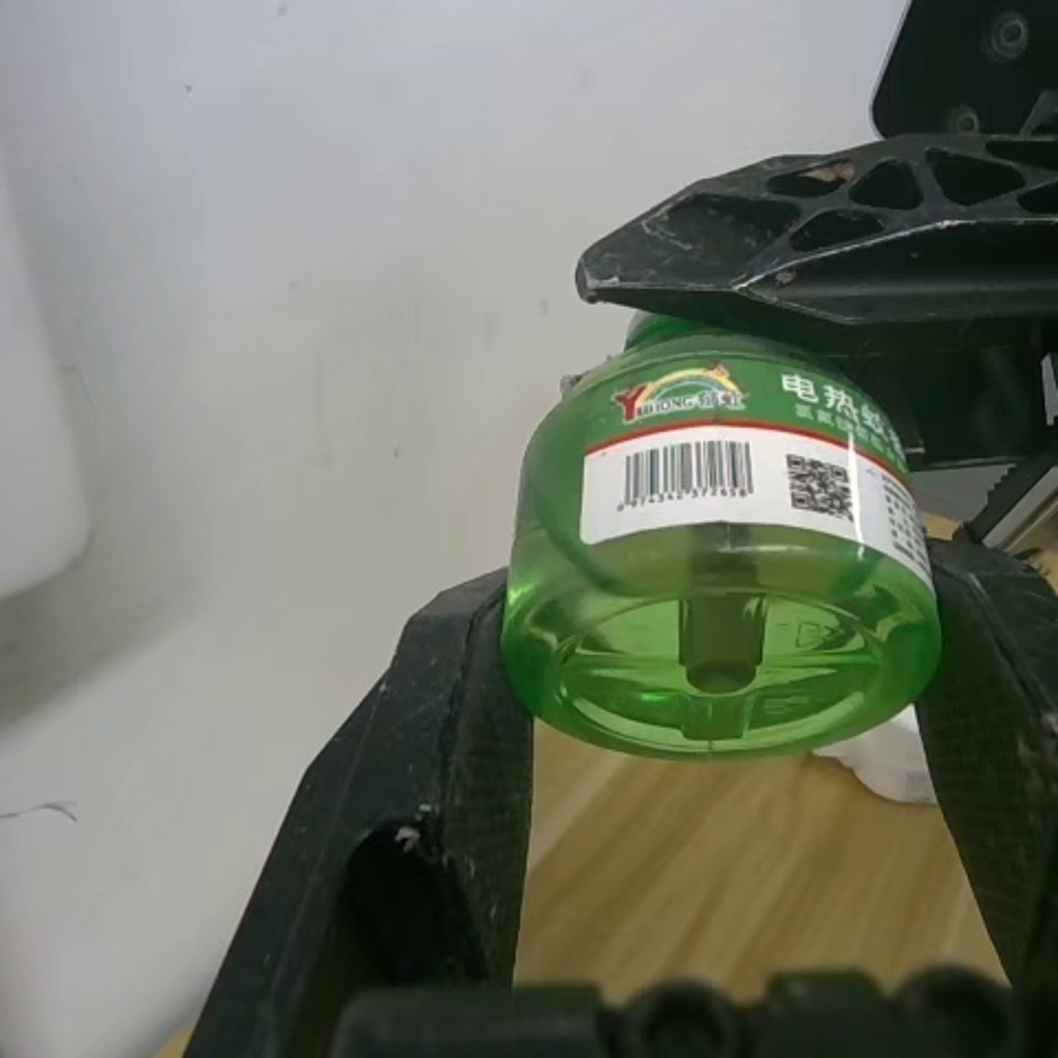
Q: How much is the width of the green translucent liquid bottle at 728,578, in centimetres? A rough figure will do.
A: Maybe 4 centimetres.
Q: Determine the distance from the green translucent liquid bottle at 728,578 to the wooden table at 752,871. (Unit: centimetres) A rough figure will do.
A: Somewhere around 29 centimetres.
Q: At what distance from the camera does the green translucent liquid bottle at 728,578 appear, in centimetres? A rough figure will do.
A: Approximately 7 centimetres.
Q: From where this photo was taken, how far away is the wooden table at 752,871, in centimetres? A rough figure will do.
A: The depth is 34 centimetres.
